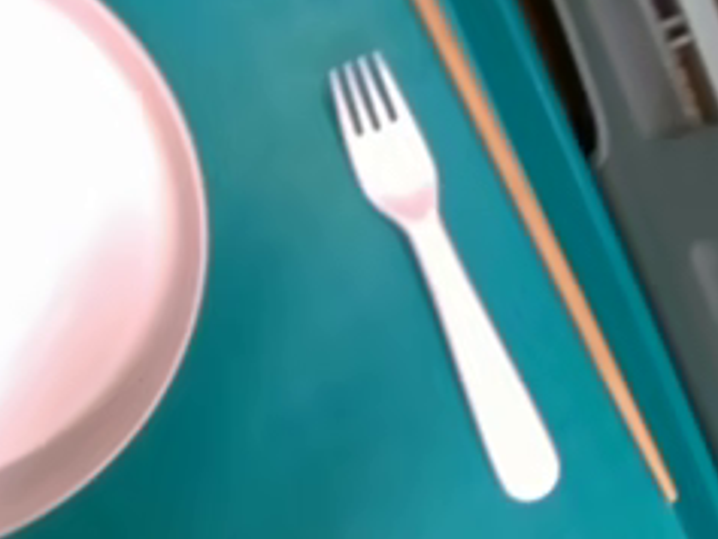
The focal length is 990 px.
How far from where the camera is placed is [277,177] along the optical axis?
12.97 inches

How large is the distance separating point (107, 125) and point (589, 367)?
17.7 centimetres

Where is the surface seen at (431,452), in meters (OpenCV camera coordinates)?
(0.026, 0.062, 0.337)

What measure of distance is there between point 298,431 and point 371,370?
0.100 ft

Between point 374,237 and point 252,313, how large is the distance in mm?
46

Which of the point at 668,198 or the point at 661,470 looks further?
the point at 661,470

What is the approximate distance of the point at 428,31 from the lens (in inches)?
13.05

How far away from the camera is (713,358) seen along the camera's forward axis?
0.307 meters

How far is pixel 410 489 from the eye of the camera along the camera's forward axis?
0.336 metres

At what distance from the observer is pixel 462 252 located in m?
0.335

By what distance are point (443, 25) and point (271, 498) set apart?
6.54 inches

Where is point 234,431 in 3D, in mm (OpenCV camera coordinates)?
(-38, 52, 330)

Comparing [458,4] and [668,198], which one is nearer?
[668,198]

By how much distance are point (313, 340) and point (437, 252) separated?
0.163 feet

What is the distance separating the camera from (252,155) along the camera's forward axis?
32.9 centimetres

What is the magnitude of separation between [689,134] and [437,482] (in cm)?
14.7

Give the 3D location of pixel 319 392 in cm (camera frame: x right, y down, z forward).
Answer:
(-1.1, 4.0, 33.2)

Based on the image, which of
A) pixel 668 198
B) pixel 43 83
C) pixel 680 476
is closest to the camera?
pixel 668 198

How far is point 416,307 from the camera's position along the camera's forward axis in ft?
1.098

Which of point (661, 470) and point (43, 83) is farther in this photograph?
point (661, 470)

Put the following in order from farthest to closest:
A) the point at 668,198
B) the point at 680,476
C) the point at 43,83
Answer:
the point at 680,476 > the point at 43,83 > the point at 668,198

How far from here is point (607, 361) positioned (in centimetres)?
34.0

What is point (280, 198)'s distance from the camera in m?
0.330
